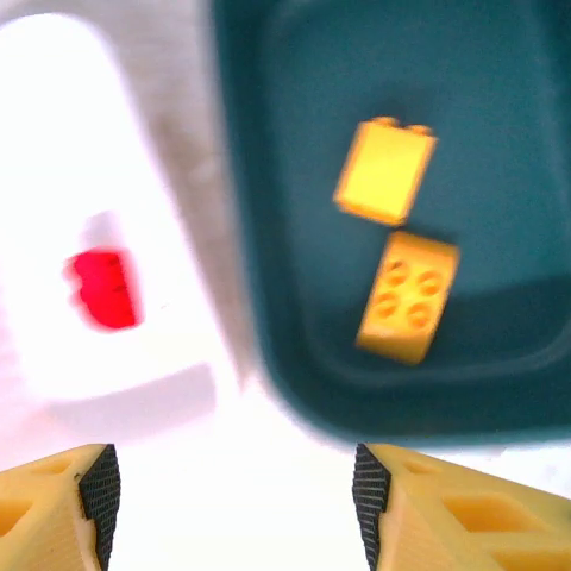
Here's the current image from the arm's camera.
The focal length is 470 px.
Quick question, how long is the small yellow studded plastic brick seen at (x=418, y=267)?
Answer: 2.4 inches
For my lab report, what is the width of the small yellow studded plastic brick seen at (x=418, y=267)?
Answer: 1.3 inches
The small yellow studded plastic brick seen at (x=418, y=267) — depth?
Answer: 8.9 inches
What's the distance to the dark teal tub seen at (x=510, y=80) from the camera position?
Answer: 9.1 inches
